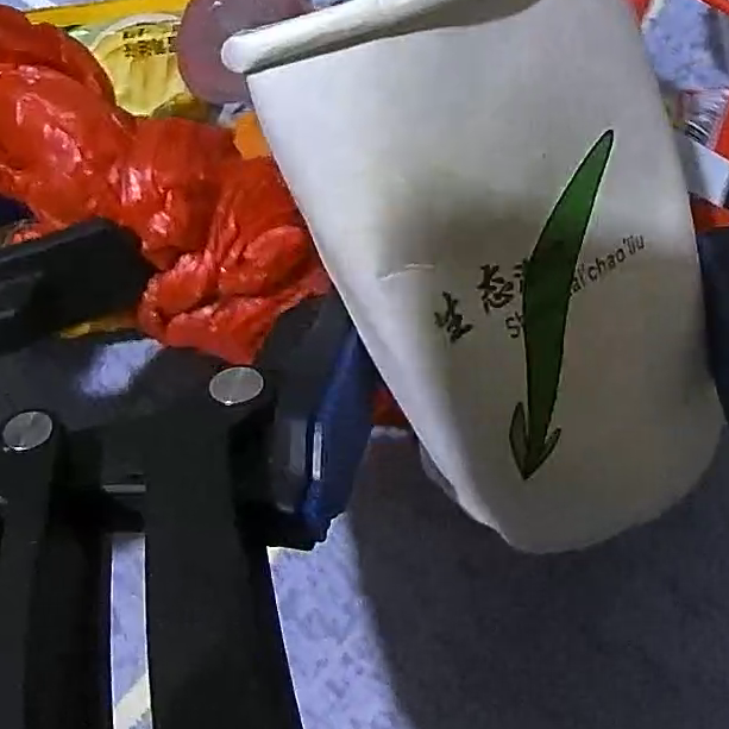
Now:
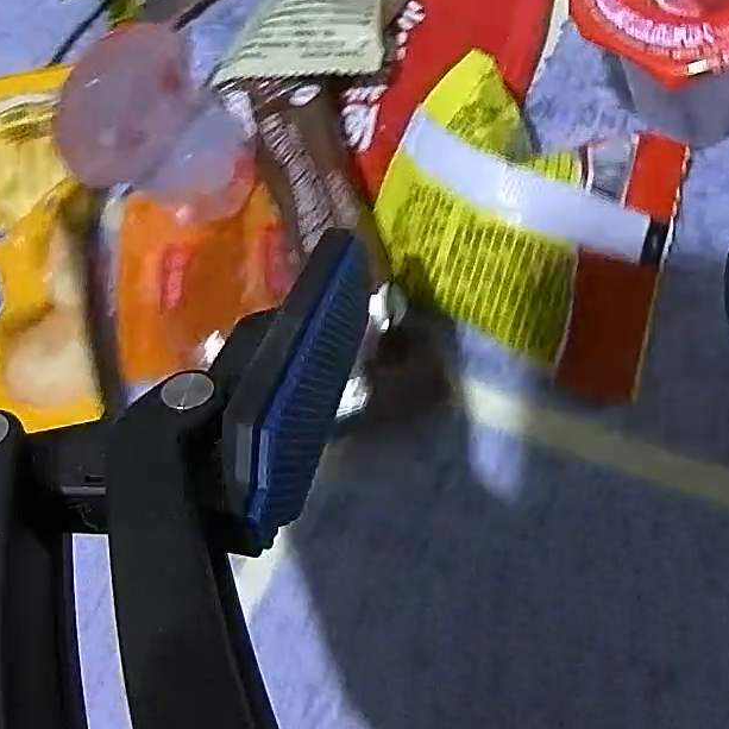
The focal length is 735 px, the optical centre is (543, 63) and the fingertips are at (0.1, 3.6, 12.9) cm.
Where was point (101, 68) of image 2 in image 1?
out of view
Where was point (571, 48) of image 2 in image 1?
[673, 11]
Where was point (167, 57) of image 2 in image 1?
out of view
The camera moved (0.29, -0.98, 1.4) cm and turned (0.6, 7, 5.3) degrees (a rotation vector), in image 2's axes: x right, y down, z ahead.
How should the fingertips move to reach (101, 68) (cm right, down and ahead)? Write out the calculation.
Same point in image 1: out of view, so can't triangulate
Depth ≈ 15.3 cm
Right of the camera ≈ -10.6 cm
Down from the camera ≈ 0.1 cm
From the fingertips = (right, down, depth) - fingertips = (-10.6, 0.1, 15.3) - (0.1, 3.6, 12.9) = (-10.7, -3.5, 2.4) cm
Between the fingers? no
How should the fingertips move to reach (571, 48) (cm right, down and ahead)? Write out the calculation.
Same point in image 1: (673, 11)
Lens distortion: small
Corrected for the turn = (673, 11) rotated by (-0.6, -7, -5.3) degrees = (577, 12)
Parallax in y = 12 - 48 = -36 px
Pixels from centre = 12 - 63 = -51 px
Depth = (focal length * move down - pixels from centre * move ahead) / parallax = (735 * (-0.98) - (-51) * 1.4) / (-36) = (-720.3 - (-71.4)) / (-36) = -648.9 / (-36) = 18.0 cm
Right of the camera = (x - centre x) * depth / focal length = (571 - 543) * 18.0 / 735 = 0.7 cm
Down from the camera = (y - centre y) * depth / focal length = (48 - 63) * 18.0 / 735 = -0.4 cm
From the fingertips = (right, down, depth) - fingertips = (0.7, -0.4, 18.0) - (0.1, 3.6, 12.9) = (0.6, -4.0, 5.1) cm
Between the fingers? no
